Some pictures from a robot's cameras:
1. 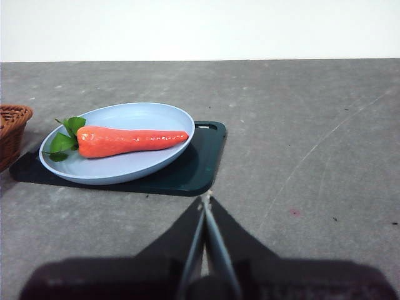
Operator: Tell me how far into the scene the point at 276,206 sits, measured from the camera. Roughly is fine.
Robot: 29 centimeters from the camera.
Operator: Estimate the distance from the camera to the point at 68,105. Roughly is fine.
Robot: Roughly 56 centimeters from the viewpoint.
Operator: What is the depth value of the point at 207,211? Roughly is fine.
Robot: That's 11 centimeters.
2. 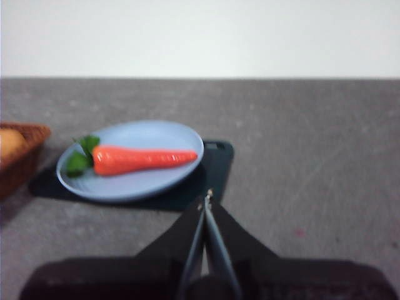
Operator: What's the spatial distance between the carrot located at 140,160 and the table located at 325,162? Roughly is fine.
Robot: The distance is about 26 centimeters.
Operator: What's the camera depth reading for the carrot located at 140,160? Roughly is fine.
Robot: The depth is 38 centimeters.
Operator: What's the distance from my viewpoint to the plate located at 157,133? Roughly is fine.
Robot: It's 47 centimeters away.
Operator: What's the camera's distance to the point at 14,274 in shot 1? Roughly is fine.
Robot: Somewhere near 24 centimeters.
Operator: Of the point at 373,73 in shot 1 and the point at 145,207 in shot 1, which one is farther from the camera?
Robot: The point at 373,73 in shot 1, it's more distant.
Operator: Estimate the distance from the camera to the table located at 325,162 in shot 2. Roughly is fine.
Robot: 40 centimeters.
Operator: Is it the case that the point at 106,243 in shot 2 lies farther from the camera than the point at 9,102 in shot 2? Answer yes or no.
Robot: No.
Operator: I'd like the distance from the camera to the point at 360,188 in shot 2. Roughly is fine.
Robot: 35 centimeters, roughly.
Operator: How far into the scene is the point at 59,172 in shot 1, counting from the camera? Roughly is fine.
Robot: Its depth is about 31 centimeters.
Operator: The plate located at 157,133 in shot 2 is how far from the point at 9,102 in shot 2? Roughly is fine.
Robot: 48 centimeters or so.
